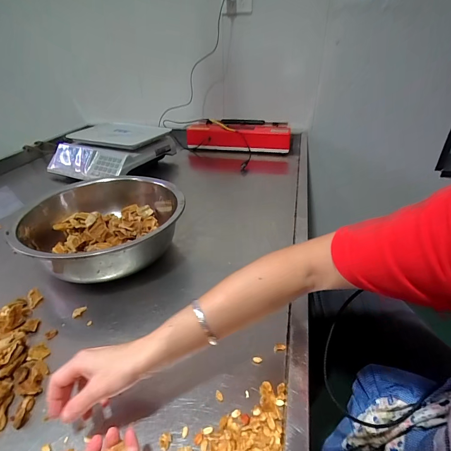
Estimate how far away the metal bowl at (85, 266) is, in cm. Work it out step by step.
Endpoints: (6, 238), (184, 210)
Real size ≈ 40.9 cm
Size in the image = √((184 - 6)² + (238 - 210)²) = 180 px
Focal length ≈ 290 px
Depth = focal length · real size / size in the image = 290 · 40.9 / 180 = 65.9 cm
